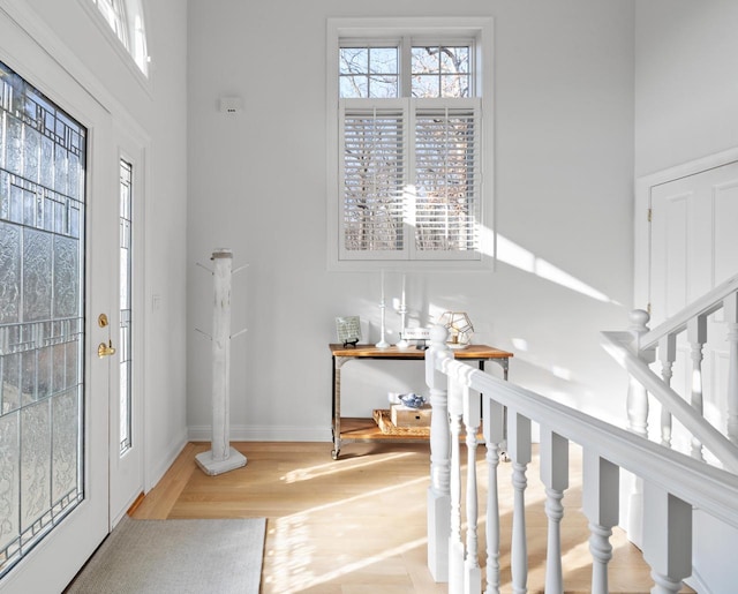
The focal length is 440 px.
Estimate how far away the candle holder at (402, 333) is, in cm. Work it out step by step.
Edges: (404, 302), (401, 349)
Actual size ≈ 33.6 cm
Size in the image = √((404 - 401)² + (349 - 302)²) = 47 px
Distance = focal length · actual size / size in the image = 440 · 33.6 / 47 = 314.6 cm
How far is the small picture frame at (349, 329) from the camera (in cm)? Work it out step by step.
Edges: (348, 316), (348, 346)
Actual size ≈ 21.1 cm
Size in the image = 346 - 316 = 30 px
Distance = focal length · actual size / size in the image = 440 · 21.1 / 30 = 309.5 cm
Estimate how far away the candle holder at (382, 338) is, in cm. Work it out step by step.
Edges: (380, 297), (386, 349)
Actual size ≈ 37.2 cm
Size in the image = √((386 - 380)² + (349 - 297)²) = 52 px
Distance = focal length · actual size / size in the image = 440 · 37.2 / 52 = 314.8 cm
